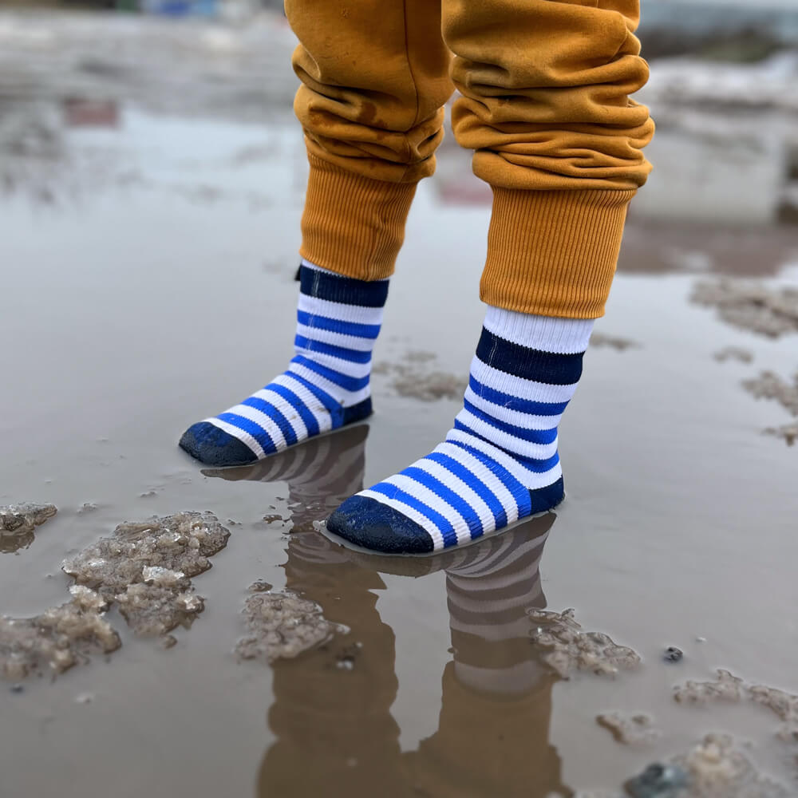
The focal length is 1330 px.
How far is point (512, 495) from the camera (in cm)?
88.4
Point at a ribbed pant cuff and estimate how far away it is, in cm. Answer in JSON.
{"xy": [553, 250], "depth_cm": 83.9}
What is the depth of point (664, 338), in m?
1.27
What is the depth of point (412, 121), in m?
0.93
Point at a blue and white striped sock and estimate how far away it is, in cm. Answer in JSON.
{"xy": [483, 445], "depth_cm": 89.6}
